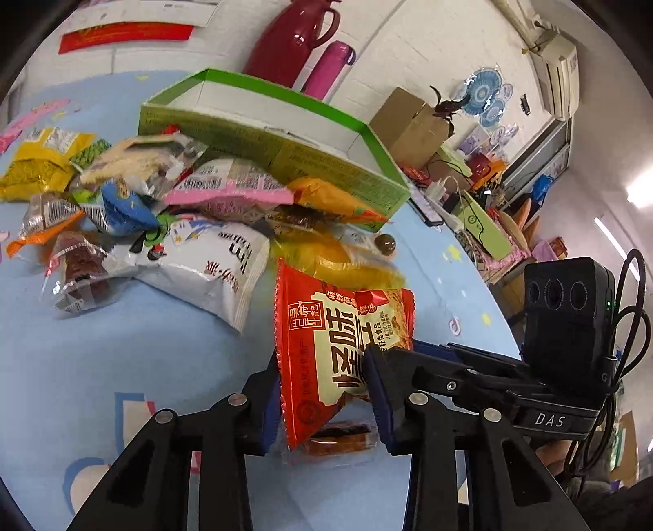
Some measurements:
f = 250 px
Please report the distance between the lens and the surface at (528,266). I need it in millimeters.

157 mm

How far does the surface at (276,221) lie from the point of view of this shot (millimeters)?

182 mm

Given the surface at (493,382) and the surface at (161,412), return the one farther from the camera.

The surface at (493,382)

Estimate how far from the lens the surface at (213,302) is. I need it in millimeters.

132 mm

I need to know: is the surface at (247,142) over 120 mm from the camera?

Yes

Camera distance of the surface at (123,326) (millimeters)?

109 mm

